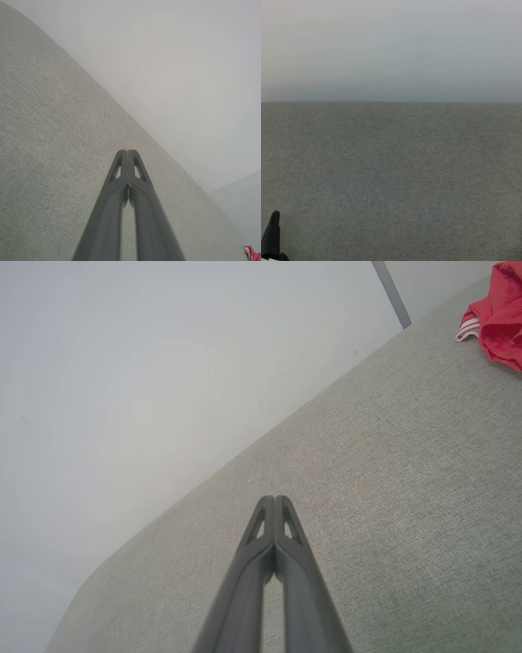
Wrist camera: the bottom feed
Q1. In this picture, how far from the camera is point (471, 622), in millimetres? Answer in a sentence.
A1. The camera sees point (471, 622) at a depth of 118 millimetres.

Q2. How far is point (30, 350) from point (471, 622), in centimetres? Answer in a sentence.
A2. The straight-line distance between point (30, 350) and point (471, 622) is 77 centimetres.

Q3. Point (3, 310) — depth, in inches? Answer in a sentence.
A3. Measured from the camera, point (3, 310) is 20 inches away.

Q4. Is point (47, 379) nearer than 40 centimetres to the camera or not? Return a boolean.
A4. False

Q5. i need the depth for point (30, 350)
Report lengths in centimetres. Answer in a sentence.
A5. The range from the camera to point (30, 350) is 55 centimetres.

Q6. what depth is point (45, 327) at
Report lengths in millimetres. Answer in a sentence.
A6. The depth of point (45, 327) is 531 millimetres.

